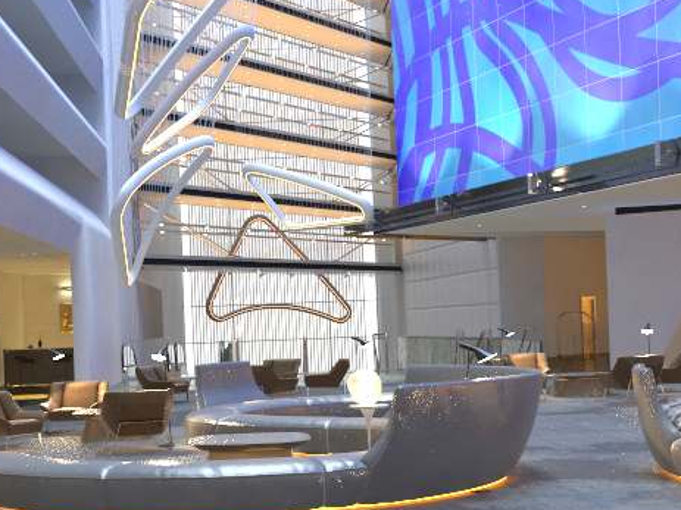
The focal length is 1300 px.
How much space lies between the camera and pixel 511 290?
4610 centimetres

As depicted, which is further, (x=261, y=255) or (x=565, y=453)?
(x=261, y=255)

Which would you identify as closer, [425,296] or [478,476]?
[478,476]

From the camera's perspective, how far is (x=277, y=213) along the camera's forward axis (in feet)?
131

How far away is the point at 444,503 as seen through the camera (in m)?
10.6

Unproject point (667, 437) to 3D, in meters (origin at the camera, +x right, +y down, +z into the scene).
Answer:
(2.85, 1.60, 11.61)

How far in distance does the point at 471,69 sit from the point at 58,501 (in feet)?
91.2

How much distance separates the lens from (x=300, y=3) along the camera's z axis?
2126 inches

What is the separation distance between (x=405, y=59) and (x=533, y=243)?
9.16m

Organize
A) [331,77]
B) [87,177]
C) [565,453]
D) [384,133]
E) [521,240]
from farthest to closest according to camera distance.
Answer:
[384,133] > [331,77] > [521,240] > [87,177] > [565,453]

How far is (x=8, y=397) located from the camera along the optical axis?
17230 millimetres

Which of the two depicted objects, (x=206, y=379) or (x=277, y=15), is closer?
(x=206, y=379)

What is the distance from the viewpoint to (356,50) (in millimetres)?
60959

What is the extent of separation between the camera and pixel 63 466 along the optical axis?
1052cm

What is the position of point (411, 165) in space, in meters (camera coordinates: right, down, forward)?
(2.14, -2.74, 40.51)

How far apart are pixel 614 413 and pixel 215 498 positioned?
35.0 ft

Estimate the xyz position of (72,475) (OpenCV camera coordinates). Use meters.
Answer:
(-2.16, 1.78, 10.33)

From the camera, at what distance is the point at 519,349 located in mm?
41918

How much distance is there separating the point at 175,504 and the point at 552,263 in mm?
37675

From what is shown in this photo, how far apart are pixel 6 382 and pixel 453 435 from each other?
29263 mm

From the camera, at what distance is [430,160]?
129 feet

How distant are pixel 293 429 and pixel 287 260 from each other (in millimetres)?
37243

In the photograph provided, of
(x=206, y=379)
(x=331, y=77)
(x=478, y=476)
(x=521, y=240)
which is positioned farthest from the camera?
(x=331, y=77)
